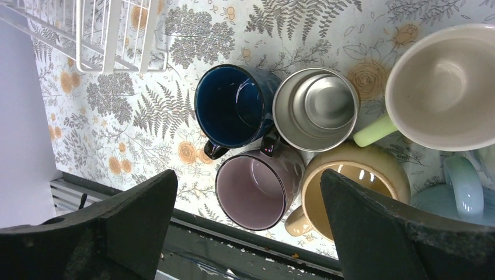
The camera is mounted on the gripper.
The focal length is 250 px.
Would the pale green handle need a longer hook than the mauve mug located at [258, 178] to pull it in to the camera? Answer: no
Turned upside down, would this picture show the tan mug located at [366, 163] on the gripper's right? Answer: no
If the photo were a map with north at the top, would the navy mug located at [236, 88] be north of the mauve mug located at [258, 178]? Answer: yes
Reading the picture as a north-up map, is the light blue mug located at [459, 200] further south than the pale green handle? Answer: yes
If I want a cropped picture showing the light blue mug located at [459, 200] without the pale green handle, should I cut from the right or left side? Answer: left
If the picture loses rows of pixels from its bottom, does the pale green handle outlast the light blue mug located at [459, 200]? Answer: yes
